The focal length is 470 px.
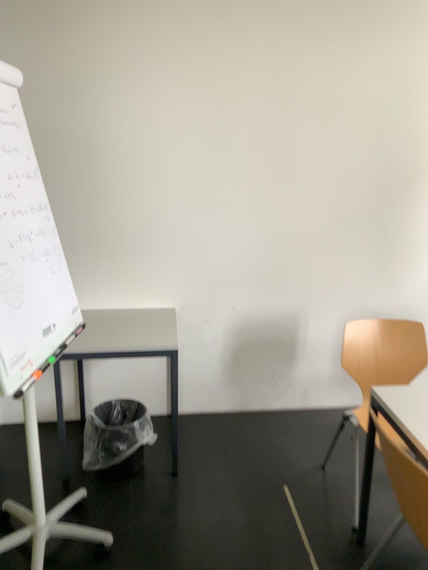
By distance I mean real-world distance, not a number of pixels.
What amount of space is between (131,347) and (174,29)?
5.53 ft

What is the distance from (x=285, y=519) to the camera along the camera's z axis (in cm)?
216

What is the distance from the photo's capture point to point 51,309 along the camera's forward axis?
179 centimetres

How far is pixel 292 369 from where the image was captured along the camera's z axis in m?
3.08

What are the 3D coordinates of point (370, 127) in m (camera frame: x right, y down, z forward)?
(0.91, -0.88, 2.74)

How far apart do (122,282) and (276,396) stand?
1255mm

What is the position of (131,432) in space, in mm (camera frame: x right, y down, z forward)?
(-415, 780, 2406)

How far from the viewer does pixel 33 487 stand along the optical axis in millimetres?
1893

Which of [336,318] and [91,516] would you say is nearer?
[91,516]

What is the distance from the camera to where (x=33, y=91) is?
2.52 meters

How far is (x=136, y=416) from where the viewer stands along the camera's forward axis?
249cm

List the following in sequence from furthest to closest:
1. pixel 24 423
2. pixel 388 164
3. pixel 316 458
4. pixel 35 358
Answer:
pixel 388 164 → pixel 316 458 → pixel 24 423 → pixel 35 358

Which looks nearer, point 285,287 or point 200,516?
point 200,516

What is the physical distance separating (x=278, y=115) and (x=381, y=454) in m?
1.90

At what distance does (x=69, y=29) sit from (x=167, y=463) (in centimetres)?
235

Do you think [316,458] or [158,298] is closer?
[316,458]

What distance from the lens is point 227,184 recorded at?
2740 mm

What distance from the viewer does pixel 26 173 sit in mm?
1759

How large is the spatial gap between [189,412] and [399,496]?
1.74 m

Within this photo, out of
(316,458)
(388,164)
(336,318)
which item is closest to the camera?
(316,458)

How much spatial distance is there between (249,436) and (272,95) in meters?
1.98

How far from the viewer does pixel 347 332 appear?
7.87 feet

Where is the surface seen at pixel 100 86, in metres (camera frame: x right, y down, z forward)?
(-0.61, -1.03, 2.54)
